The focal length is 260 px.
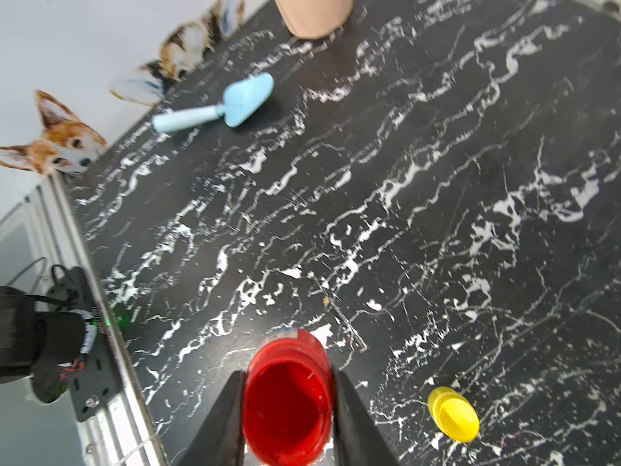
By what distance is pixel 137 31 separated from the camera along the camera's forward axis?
406 millimetres

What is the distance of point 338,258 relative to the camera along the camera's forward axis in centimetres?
31.2

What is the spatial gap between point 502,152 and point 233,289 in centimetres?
34.7

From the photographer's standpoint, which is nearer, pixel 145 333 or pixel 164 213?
pixel 145 333

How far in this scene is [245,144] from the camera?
384mm

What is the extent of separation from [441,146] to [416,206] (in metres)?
0.076

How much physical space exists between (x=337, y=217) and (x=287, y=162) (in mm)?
103

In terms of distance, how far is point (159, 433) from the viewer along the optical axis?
0.298 m

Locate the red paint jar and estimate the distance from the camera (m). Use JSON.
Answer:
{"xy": [287, 411], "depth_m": 0.083}

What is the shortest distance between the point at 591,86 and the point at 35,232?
0.814 metres

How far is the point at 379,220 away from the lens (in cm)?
31.5

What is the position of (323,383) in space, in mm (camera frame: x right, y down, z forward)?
(4, 44, 82)

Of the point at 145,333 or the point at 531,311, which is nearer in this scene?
the point at 531,311

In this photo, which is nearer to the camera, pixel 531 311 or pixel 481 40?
pixel 531 311

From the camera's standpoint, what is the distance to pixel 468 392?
25.6cm

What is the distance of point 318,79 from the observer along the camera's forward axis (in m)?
0.386

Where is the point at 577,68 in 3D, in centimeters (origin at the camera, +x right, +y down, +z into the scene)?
(29.5, -17.0, 31.7)

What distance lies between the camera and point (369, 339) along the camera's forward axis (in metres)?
0.283
